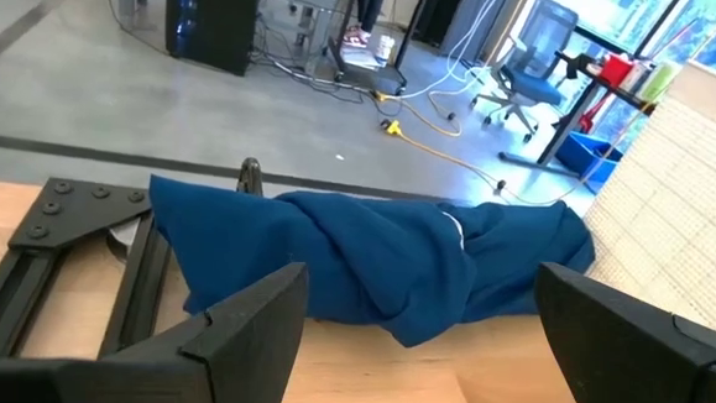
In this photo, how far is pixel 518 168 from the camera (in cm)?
288.2

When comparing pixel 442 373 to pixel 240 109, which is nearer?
pixel 442 373

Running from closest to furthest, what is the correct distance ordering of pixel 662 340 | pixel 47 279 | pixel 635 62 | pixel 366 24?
1. pixel 662 340
2. pixel 47 279
3. pixel 635 62
4. pixel 366 24

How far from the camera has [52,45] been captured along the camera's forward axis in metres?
2.045

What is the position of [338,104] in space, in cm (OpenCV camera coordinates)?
(-12.5, -63.3, 264.1)

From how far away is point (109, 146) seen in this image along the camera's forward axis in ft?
5.280

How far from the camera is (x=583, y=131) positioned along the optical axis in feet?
11.688

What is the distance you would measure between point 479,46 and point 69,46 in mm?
3599

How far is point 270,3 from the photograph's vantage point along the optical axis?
10.684 ft

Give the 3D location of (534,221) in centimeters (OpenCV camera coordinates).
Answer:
(13.6, 1.6, 30.1)

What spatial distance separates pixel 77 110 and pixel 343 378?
1.939m

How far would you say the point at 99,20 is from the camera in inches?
95.24

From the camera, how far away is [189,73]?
2285mm

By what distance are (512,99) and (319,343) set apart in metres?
3.660

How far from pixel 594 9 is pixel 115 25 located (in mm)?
3731

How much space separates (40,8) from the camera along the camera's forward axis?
2291 mm

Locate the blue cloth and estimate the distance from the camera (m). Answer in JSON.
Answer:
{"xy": [385, 257], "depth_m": 0.231}
